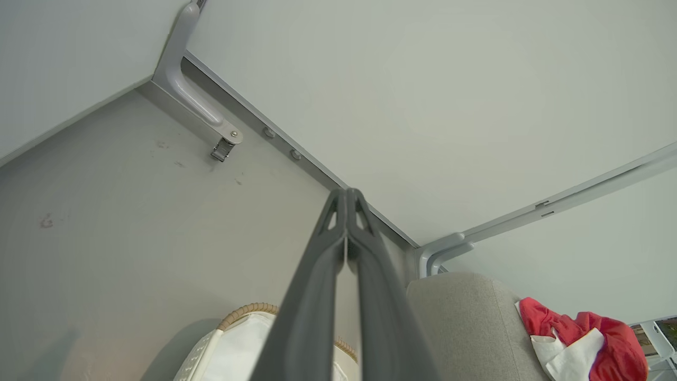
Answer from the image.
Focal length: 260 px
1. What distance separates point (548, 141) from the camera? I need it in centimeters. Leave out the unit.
61.6
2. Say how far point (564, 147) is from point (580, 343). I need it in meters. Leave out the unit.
0.437
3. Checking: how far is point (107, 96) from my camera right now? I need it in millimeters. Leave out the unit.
409
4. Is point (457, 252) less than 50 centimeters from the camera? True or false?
false
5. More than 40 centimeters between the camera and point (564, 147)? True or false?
true
